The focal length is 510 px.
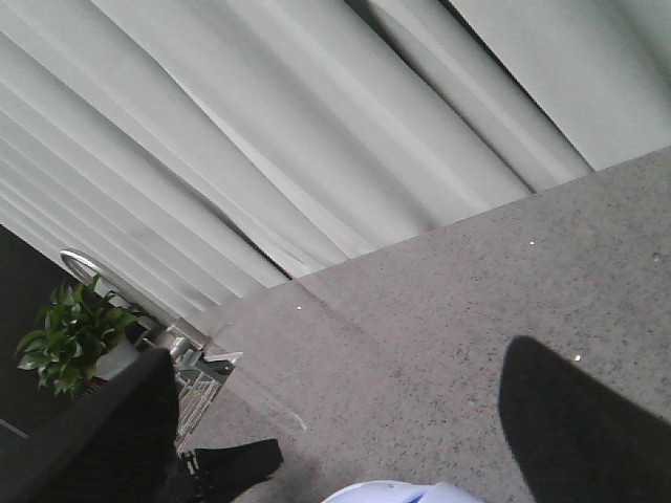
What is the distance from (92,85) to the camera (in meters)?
0.835

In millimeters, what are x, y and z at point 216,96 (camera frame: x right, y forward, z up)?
(-170, 712, 199)

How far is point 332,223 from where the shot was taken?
0.828m

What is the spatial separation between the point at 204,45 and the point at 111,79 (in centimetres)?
21.2

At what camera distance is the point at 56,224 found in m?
1.489

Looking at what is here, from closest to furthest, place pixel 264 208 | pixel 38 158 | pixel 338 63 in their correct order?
1. pixel 338 63
2. pixel 264 208
3. pixel 38 158

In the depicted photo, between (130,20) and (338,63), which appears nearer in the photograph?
(338,63)

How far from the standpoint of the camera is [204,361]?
1141mm

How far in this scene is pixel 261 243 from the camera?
3.401 ft

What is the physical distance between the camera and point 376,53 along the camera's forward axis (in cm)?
55.6

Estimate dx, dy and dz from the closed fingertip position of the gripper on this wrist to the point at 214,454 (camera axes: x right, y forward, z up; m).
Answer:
(-0.107, 0.325, -0.151)

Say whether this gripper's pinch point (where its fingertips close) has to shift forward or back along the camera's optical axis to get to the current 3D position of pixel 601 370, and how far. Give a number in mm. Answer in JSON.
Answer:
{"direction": "forward", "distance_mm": 248}

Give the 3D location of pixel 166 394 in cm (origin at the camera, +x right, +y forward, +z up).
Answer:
(-3.6, 10.7, -3.2)

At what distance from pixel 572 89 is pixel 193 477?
18.50 inches

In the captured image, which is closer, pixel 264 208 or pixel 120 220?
pixel 264 208

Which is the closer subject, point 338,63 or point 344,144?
point 338,63

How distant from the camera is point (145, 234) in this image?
125.6cm

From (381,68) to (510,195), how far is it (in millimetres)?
214

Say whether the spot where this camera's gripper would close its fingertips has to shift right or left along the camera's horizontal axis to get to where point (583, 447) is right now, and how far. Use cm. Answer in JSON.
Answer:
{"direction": "right", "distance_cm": 3.9}

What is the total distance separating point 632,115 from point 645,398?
10.63 inches

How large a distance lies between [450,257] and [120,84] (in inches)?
21.87

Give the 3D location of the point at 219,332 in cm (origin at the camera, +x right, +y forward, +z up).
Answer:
(-28.5, 122.4, -21.9)

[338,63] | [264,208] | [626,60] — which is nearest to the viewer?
[626,60]

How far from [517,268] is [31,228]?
1589mm

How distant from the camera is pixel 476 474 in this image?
383 mm

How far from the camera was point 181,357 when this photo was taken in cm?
118.6

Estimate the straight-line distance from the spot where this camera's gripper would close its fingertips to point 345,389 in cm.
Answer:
51.2
